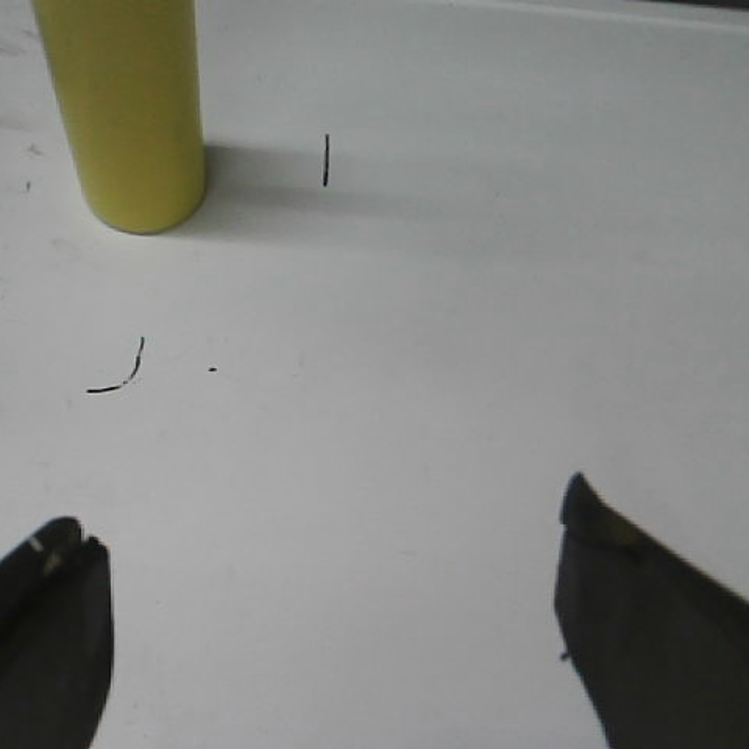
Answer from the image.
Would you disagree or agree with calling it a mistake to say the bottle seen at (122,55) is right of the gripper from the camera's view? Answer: agree
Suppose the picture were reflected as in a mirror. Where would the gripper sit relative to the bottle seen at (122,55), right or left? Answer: left
